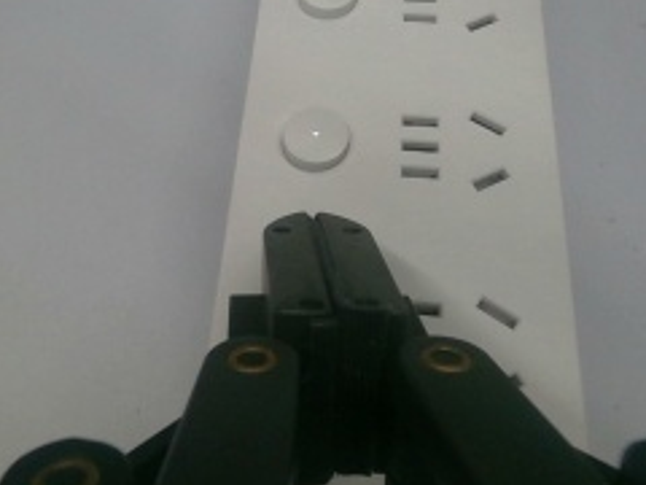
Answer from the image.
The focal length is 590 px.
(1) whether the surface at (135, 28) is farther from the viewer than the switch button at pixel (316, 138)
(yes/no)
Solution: Yes
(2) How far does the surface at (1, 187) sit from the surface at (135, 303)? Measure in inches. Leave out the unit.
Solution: 2.2
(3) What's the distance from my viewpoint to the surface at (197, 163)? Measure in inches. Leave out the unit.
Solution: 6.5
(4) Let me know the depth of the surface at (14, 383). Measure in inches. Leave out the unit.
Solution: 5.4
